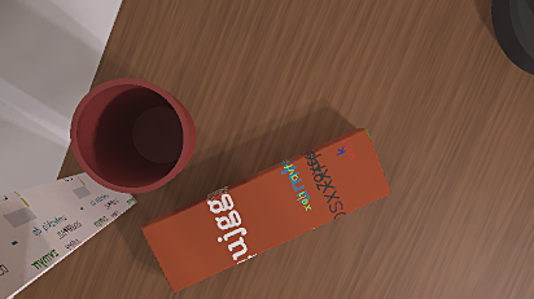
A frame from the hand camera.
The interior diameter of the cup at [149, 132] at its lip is 43 millimetres.
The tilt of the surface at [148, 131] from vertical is 90 degrees.
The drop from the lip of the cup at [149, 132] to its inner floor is 73 millimetres.
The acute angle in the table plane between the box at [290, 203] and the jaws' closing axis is 25 degrees.
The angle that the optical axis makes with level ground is 84 degrees.
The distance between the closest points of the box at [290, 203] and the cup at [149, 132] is 23 millimetres.
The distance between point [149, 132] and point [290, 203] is 94 millimetres.
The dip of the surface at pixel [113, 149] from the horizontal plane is 86 degrees.
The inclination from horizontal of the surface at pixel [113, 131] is 85 degrees.
